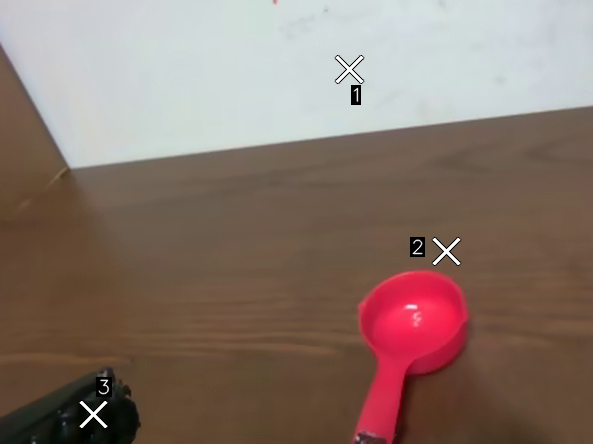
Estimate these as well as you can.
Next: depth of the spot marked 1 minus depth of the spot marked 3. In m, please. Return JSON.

{"estimate_m": 0.492}

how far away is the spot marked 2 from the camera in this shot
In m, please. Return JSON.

{"estimate_m": 0.387}

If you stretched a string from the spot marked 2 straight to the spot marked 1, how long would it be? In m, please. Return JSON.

{"estimate_m": 0.282}

